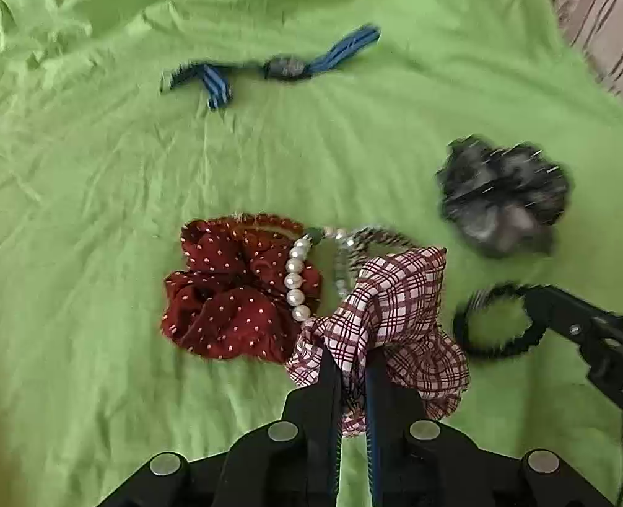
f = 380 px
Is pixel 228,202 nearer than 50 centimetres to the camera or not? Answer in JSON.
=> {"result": true}
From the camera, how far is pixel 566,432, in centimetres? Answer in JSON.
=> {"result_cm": 17.9}
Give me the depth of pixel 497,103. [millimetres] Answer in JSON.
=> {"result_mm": 343}
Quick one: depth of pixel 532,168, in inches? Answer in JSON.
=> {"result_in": 8.6}
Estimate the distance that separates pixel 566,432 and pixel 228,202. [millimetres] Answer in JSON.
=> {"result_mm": 267}
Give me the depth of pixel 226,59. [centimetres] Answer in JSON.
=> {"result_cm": 34.2}
